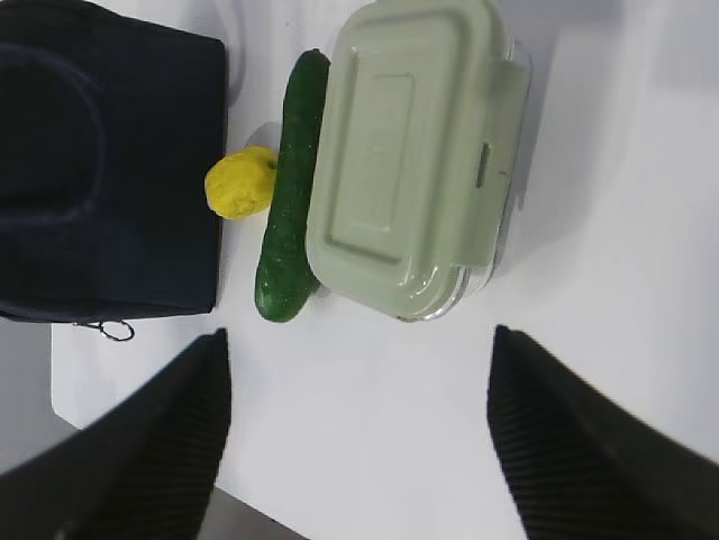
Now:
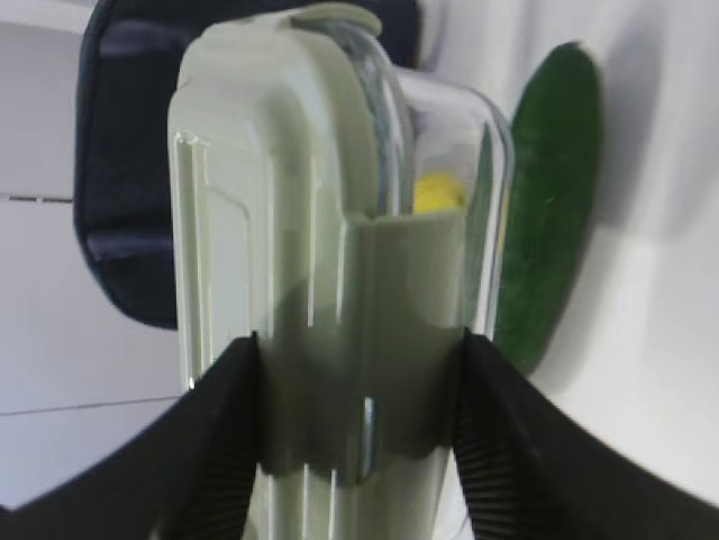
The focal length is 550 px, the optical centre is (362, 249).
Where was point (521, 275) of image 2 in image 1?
[282, 203]
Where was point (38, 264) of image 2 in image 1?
out of view
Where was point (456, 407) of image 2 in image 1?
on the gripper
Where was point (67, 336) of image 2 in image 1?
out of view
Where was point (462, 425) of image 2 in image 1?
on the gripper
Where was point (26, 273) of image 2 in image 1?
out of view
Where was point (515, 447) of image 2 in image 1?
on the gripper
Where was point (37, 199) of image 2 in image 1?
out of view
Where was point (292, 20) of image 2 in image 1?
out of view
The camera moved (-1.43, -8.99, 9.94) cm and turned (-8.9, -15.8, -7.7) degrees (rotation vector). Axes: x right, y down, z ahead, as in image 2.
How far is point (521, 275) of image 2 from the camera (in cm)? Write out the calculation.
Match in image 1: (282, 203)
Lens distortion: small
With the camera's turn undone = (282, 203) rotated by (8.9, 15.8, 7.7) degrees = (447, 115)
Parallax in y = 115 − 275 = -160 px
Pixels from centre = 115 − 249 = -134 px
Depth = (focal length × move down − pixels from centre × move ahead) / parallax = (550 × (-8.99) − (-134) × 9.94) / (-160) = (-4944.5 − (-1331.96)) / (-160) = -3612.54 / (-160) = 22.6 cm
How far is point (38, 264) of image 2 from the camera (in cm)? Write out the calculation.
Match in image 1: out of view, so can't triangulate
Depth ≈ 76.4 cm
